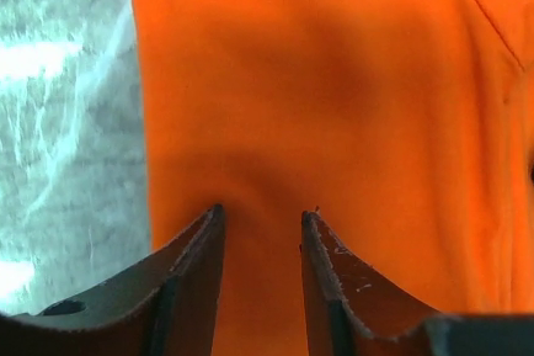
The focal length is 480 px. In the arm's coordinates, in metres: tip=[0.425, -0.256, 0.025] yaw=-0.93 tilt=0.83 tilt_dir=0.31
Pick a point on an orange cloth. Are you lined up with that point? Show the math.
Orange cloth: at (370, 40)
Where the gripper would land if lowered straight down: (254, 215)
Error right in the picture: about 0.039 m
Error up in the picture: about 0.057 m
Picture right, in the arm's axes = (cos(yaw), sin(yaw)) = (cos(-0.93), sin(-0.93)) = (0.598, -0.802)
Picture up, in the arm's axes = (-sin(yaw), cos(yaw)) = (0.802, 0.598)
Move = error right * picture right + error up * picture up = 0.039 * (0.598, -0.802) + 0.057 * (0.802, 0.598) = (0.069, 0.003) m
Goal = tip + move = (0.425, -0.256) + (0.069, 0.003) = (0.494, -0.253) m
Distance to move = sqrt(0.069^2 + 0.003^2) = 0.069 m
Lined up (within 0.02 m)? 0.069 >= 0.02, so no
